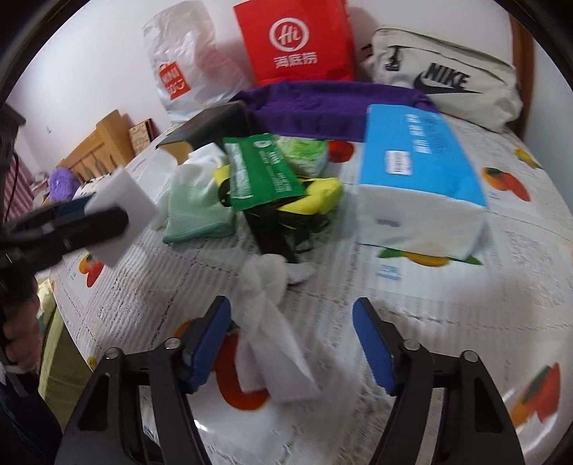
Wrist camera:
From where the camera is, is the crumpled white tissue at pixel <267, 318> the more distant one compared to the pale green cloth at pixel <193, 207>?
No
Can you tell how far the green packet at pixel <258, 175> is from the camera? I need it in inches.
Approximately 6.6 inches
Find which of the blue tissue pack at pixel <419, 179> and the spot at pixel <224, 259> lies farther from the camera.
The spot at pixel <224, 259>
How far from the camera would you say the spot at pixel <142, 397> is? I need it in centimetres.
Approximately 10.5 centimetres
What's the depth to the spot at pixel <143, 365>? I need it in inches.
Approximately 2.4 inches
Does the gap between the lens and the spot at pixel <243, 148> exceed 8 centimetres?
Yes
